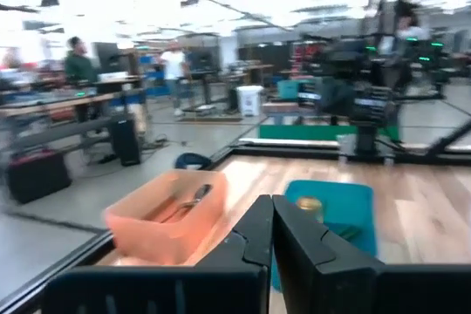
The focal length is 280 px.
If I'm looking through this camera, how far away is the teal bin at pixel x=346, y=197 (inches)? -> approx. 17.4 in
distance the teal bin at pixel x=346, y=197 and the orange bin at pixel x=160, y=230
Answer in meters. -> approx. 0.281 m
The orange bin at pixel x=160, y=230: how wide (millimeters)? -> approx. 199 mm
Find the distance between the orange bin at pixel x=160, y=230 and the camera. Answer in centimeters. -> approx. 36.9 cm
